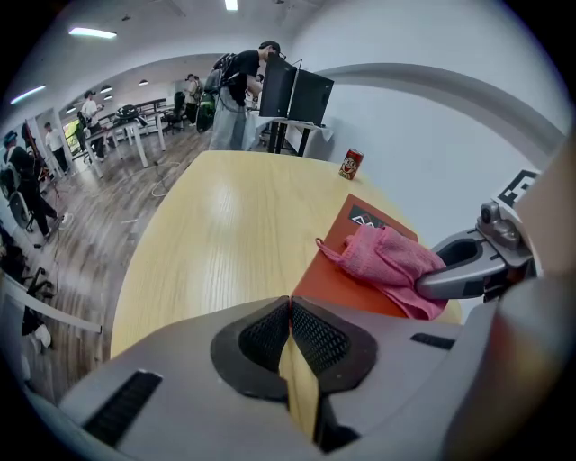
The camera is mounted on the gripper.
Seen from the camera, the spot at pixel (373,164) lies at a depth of 37.4 inches.
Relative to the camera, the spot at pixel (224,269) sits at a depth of 6.0 inches.
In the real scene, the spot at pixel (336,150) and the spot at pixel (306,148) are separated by 33.3 inches, point to point.
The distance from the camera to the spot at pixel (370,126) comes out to 35.6 inches.
